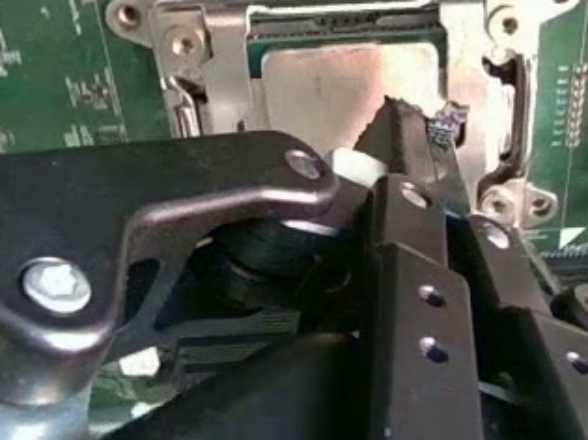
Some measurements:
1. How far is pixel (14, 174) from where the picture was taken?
8.3 cm from the camera.
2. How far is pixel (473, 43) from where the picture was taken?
15.2 cm from the camera.
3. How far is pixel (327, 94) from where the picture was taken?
16.2 cm from the camera.
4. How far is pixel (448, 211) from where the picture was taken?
12.4 cm from the camera.
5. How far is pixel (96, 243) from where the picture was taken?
8.0 cm from the camera.
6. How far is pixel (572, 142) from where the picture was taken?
17.4 cm from the camera.
